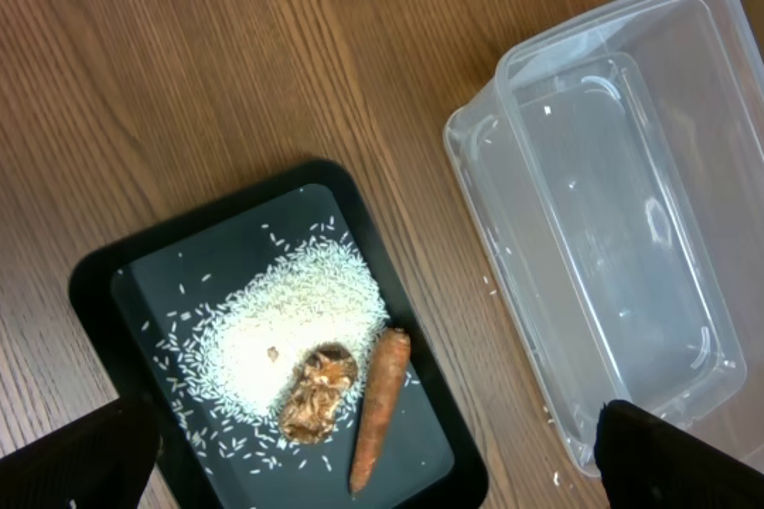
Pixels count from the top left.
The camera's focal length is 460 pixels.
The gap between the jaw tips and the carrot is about 23 cm.
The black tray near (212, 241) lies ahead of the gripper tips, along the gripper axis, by 22 cm.
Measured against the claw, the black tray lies left.
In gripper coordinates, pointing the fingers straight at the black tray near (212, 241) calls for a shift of 12 cm to the left and 6 cm down.
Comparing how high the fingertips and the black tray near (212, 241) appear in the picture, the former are lower.
